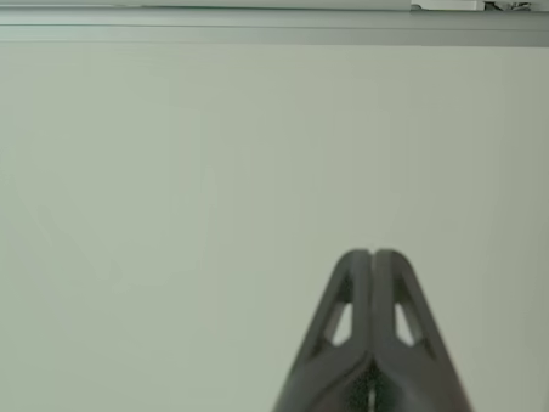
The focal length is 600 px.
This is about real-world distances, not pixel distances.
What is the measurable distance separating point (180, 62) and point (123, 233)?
10.85 inches

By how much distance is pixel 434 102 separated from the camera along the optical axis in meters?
0.68

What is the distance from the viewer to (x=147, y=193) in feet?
2.72

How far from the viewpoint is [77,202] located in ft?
2.80

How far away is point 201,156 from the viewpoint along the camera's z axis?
0.78 m

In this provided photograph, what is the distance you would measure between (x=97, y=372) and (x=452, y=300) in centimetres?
60.8

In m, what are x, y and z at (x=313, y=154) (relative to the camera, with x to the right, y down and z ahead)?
(0.050, -0.065, 0.752)

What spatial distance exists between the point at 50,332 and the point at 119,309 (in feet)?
0.45

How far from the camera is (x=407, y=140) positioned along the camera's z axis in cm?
71.6

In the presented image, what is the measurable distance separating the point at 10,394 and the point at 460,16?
3.222 feet

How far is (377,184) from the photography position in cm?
75.6

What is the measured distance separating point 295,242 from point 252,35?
0.29 m

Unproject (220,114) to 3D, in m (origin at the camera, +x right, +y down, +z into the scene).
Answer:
(-0.064, -0.111, 0.746)

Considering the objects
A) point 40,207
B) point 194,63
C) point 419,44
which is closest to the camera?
point 419,44

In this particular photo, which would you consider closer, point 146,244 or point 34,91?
point 34,91

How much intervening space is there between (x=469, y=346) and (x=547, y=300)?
0.472ft

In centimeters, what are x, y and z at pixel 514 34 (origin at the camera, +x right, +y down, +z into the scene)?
(26.1, -19.0, 62.7)

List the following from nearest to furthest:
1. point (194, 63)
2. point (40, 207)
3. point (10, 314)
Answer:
1. point (194, 63)
2. point (40, 207)
3. point (10, 314)

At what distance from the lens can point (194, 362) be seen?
100.0 cm

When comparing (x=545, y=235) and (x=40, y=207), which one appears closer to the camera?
(x=545, y=235)

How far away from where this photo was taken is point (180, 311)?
94.1cm

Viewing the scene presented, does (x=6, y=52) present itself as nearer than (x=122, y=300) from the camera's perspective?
Yes

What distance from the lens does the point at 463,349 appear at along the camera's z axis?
0.87 meters
